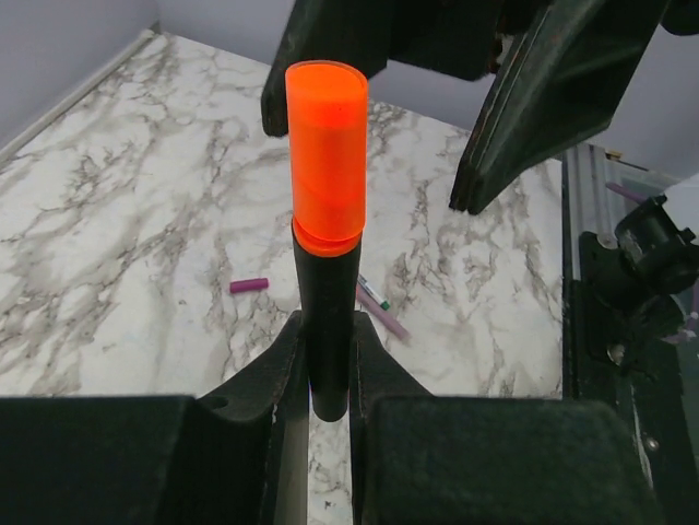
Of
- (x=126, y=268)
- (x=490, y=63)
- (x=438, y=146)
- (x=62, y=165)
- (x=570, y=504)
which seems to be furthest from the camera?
(x=438, y=146)

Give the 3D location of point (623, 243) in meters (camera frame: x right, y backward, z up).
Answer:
(0.299, -0.471, 0.027)

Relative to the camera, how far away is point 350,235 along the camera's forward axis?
96 mm

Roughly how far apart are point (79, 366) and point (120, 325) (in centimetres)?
5.1

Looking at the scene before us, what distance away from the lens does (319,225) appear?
9.3 centimetres

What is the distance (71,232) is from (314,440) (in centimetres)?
35.2

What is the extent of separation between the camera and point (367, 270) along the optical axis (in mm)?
513

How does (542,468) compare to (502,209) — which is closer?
(542,468)

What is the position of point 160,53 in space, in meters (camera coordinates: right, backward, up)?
(-0.314, -0.690, 0.349)

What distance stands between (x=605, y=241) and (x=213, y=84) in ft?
2.075

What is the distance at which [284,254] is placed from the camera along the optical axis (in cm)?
50.6

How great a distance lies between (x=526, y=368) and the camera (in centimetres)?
47.4

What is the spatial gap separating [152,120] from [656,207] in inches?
24.91

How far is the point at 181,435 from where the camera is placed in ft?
0.114

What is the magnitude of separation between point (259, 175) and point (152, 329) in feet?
0.809

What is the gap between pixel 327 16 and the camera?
0.399ft

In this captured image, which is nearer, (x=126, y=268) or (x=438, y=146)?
(x=126, y=268)

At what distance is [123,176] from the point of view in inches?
20.93

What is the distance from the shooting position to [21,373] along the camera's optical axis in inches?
15.10

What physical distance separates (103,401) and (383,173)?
601 mm

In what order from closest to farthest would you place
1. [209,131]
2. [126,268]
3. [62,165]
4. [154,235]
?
[126,268], [154,235], [62,165], [209,131]

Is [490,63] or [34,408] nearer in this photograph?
[34,408]

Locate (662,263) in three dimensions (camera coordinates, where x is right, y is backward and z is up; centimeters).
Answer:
(31.3, -42.8, 0.5)
